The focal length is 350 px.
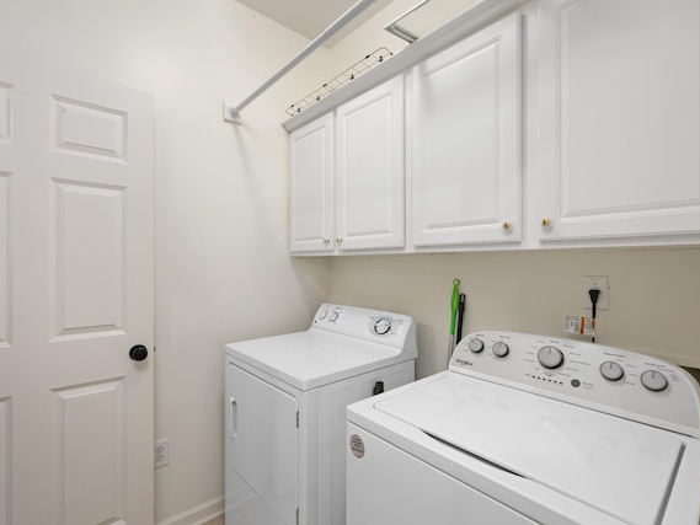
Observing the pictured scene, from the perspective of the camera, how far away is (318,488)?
1259 millimetres

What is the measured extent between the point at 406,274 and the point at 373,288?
271 mm

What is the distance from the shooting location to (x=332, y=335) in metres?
1.96

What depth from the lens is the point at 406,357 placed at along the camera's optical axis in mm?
1632

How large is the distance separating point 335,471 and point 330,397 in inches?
10.8

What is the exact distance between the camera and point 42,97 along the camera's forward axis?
1.30 meters

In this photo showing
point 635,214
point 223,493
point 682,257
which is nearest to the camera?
point 635,214

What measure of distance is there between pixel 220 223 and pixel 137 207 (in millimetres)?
441

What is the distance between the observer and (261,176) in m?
2.05

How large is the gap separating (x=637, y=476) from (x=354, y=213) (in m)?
1.30

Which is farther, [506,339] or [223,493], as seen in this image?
[223,493]

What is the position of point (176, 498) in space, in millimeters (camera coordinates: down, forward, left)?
(1203, 1732, 887)

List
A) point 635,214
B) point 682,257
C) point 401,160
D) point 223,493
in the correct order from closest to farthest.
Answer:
point 635,214 → point 682,257 → point 401,160 → point 223,493

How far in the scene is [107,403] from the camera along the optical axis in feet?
4.78

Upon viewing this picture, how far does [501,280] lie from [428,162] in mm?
605

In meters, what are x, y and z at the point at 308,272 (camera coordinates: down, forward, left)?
(0.06, 2.30, 0.28)

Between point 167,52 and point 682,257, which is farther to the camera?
point 167,52

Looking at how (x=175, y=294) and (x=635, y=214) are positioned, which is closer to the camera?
(x=635, y=214)

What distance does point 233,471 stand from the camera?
172 cm

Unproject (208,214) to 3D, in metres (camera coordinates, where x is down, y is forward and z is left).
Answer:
(-0.26, 1.84, 0.77)

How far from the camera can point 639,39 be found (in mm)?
922

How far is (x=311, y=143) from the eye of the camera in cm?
197

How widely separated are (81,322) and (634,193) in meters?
1.95
